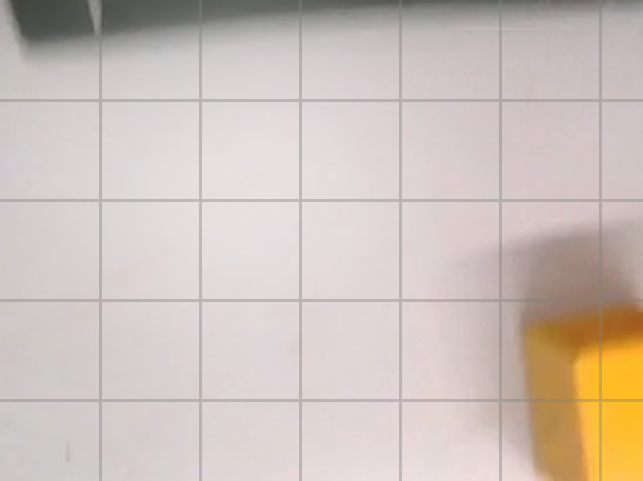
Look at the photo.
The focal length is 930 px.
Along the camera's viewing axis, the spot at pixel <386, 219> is twenty-two centimetres out.
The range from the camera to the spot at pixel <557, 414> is twenty-one centimetres.
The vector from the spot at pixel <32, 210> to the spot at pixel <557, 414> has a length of thirteen centimetres.
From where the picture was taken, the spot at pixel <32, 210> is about twenty centimetres away.
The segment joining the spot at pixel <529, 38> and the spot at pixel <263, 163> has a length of seven centimetres.
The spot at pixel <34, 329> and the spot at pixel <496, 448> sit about eleven centimetres from each other.
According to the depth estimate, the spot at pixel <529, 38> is twenty-two centimetres from the camera.
